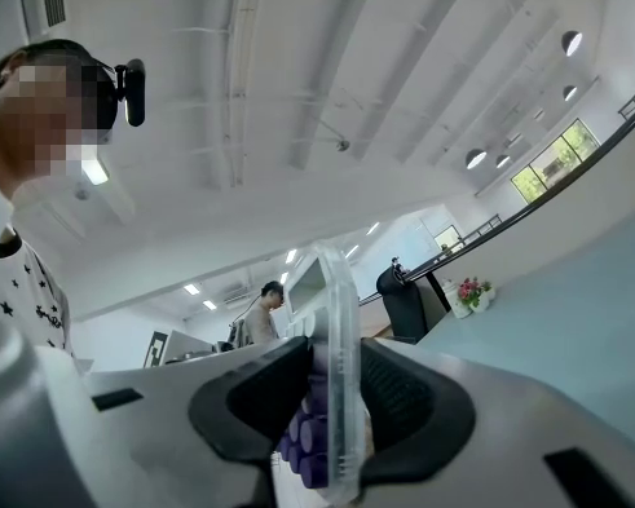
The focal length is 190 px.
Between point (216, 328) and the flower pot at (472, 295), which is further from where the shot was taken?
Point (216, 328).

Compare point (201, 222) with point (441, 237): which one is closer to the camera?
Point (201, 222).

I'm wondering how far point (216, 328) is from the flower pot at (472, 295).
Approximately 6.96 meters.

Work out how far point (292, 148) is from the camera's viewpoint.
Approximately 2.99 meters.

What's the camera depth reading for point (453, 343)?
Approximately 0.59 meters.

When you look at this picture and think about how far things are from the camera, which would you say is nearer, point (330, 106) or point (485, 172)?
Point (330, 106).

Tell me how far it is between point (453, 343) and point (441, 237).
Approximately 5.49 meters.

